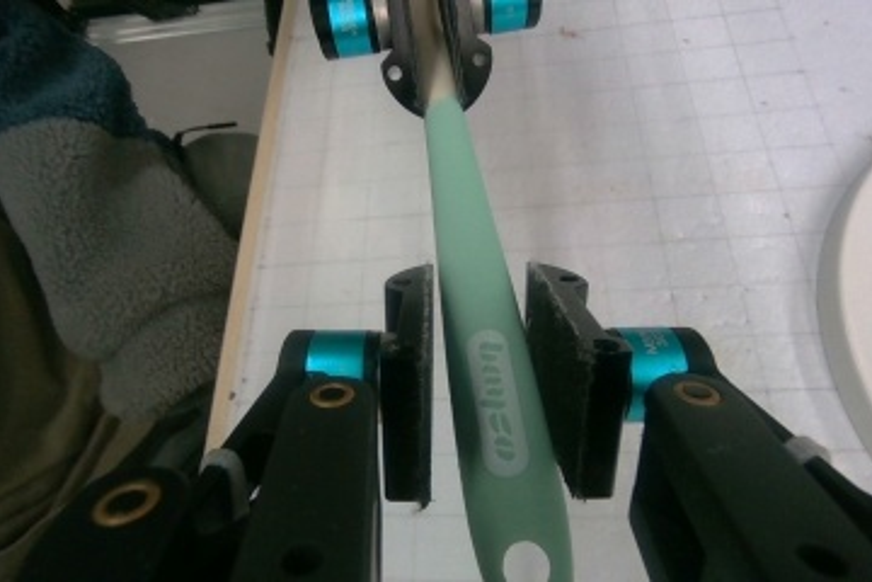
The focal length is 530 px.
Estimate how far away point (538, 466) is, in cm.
7.5
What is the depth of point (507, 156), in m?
0.231
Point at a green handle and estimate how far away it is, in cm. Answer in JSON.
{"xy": [514, 493], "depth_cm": 7.3}
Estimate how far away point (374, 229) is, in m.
0.227
